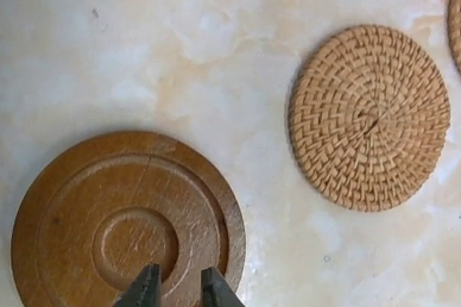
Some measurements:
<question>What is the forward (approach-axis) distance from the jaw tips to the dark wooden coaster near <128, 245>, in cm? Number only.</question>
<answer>4.9</answer>
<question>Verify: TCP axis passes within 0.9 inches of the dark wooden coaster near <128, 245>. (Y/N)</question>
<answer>N</answer>
